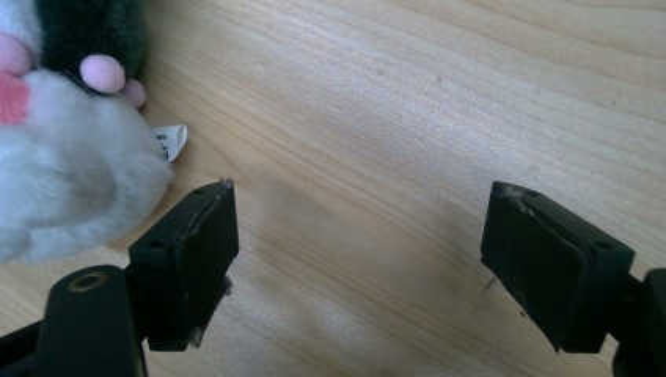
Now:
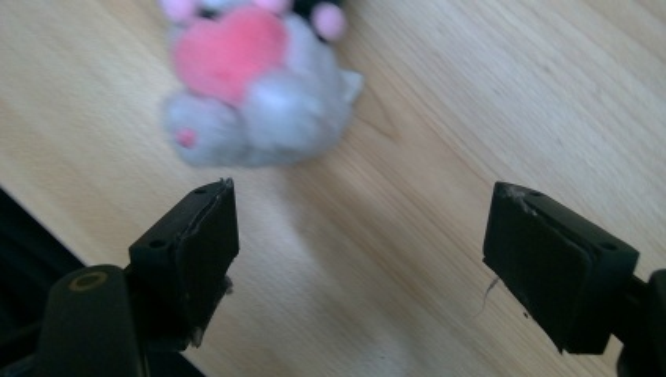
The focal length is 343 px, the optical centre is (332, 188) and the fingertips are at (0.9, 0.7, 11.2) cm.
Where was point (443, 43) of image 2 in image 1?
[268, 74]
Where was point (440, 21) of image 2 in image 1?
[258, 54]
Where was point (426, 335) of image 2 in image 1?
out of view
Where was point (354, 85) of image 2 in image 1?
[176, 138]
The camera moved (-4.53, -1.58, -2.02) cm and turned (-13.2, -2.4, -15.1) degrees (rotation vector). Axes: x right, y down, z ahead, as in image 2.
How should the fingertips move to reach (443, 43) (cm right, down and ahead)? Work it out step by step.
In image 1: (268, 74)
Lens distortion: small
Without the rotation = (268, 74) rotated by (13.2, 2.4, 15.1) degrees = (323, -34)
Parallax in x = 323 - 443 = -120 px
Pixels from centre = 323 - 332 = -9 px
Depth = (focal length * move right - pixels from centre * move ahead) / parallax = (343 * (-4.53) - (-9) * (-2.02)) / (-120) = (-1553.79 - 18.18) / (-120) = -1571.97 / (-120) = 13.1 cm
Right of the camera = (x - centre x) * depth / focal length = (443 - 332) * 13.1 / 343 = 4.2 cm
Down from the camera = (y - centre y) * depth / focal length = (43 - 188) * 13.1 / 343 = -5.5 cm
Offset = (right, down, depth) - fingertips = (4.2, -5.5, 13.1) - (0.9, 0.7, 11.2) = (3.3, -6.2, 1.9) cm
Between the fingers? no
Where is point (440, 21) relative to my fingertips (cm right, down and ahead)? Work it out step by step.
In image 1: (258, 54)
Lens distortion: small
Without the rotation = (258, 54) rotated by (13.2, 2.4, 15.1) degrees = (317, -62)
Parallax in x = 317 - 440 = -123 px
Pixels from centre = 317 - 332 = -15 px
Depth = (focal length * move right - pixels from centre * move ahead) / parallax = (343 * (-4.53) - (-15) * (-2.02)) / (-123) = (-1553.79 - 30.3) / (-123) = -1584.09 / (-123) = 12.9 cm
Right of the camera = (x - centre x) * depth / focal length = (440 - 332) * 12.9 / 343 = 4.1 cm
Down from the camera = (y - centre y) * depth / focal length = (21 - 188) * 12.9 / 343 = -6.3 cm
Offset = (right, down, depth) - fingertips = (4.1, -6.3, 12.9) - (0.9, 0.7, 11.2) = (3.2, -7.0, 1.7) cm
Between the fingers? no
